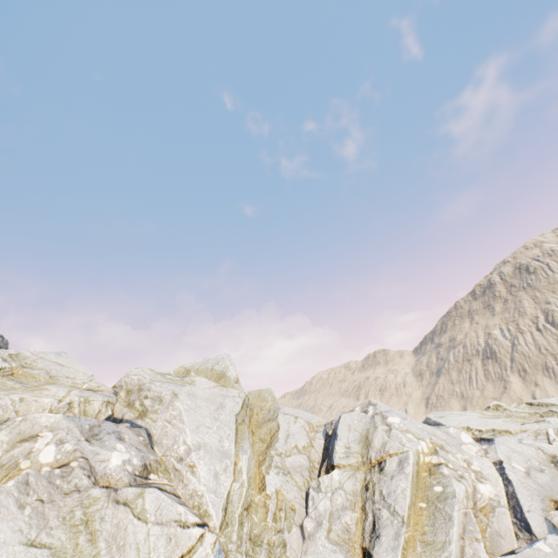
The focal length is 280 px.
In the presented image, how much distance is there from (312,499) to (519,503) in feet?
25.8

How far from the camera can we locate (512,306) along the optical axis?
72812mm

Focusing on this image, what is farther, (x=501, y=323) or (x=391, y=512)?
(x=501, y=323)

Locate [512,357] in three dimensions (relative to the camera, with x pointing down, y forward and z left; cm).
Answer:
(1654, 5912, -4942)

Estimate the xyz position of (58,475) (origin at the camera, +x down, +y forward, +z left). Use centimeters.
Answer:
(657, 932, 735)

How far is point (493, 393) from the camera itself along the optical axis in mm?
56219

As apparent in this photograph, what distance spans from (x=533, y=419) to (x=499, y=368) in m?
48.8

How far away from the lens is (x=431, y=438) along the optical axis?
13.2 meters

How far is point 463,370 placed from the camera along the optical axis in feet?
223

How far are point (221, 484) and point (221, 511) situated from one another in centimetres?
93

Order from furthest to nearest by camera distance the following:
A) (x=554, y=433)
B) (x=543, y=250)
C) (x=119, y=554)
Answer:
(x=543, y=250), (x=554, y=433), (x=119, y=554)

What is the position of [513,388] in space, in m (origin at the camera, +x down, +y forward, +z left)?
(20.86, 53.19, -44.79)

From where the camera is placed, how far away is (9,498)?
27.0ft

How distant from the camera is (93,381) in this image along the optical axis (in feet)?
52.1

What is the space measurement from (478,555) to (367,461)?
14.6 feet

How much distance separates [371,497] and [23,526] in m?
11.5

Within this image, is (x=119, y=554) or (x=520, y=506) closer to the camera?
(x=119, y=554)

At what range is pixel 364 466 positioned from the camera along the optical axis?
12578mm

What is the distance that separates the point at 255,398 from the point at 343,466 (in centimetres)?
1080

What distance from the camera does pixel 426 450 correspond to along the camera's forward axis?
1271 centimetres

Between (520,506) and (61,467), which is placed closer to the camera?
(61,467)

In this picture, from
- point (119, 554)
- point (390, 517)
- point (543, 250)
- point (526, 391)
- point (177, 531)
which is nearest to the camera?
point (119, 554)

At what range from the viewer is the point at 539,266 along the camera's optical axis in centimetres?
7475
